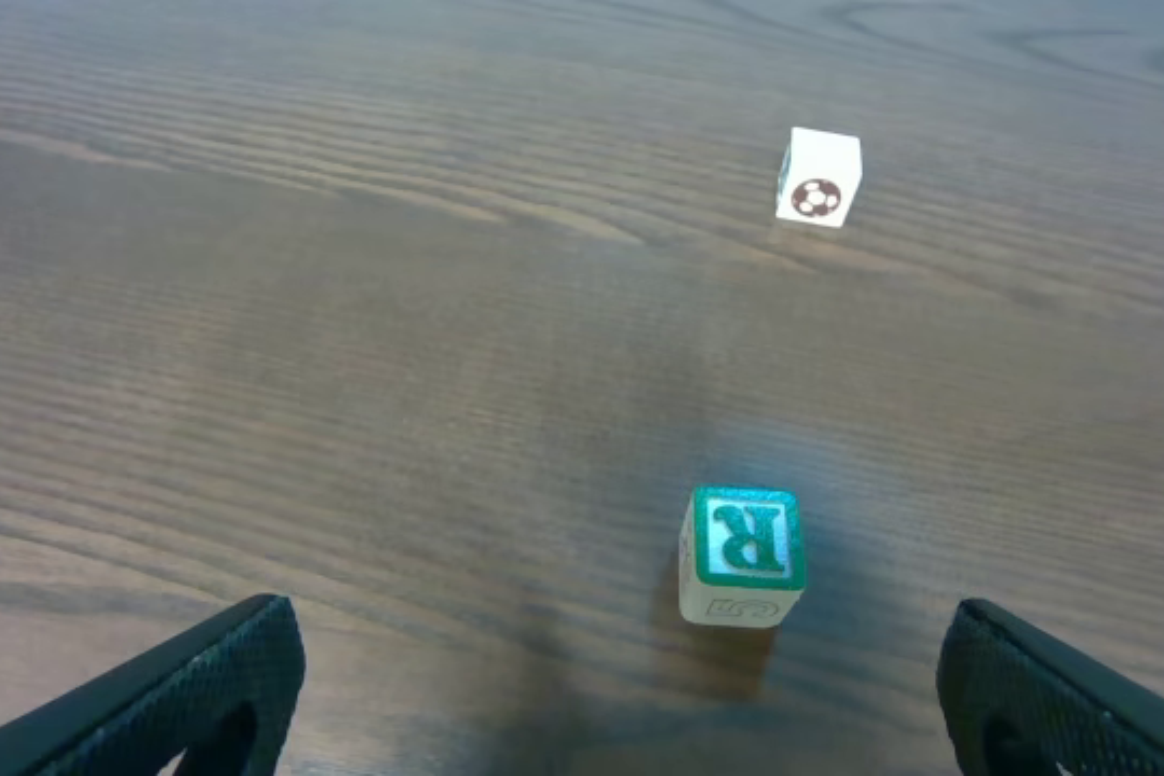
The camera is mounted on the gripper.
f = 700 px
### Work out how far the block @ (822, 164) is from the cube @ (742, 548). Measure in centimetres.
18.6 centimetres or so.

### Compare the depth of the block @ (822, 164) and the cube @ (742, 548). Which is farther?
The block is farther.

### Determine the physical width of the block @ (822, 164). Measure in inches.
Around 1.3 inches across.

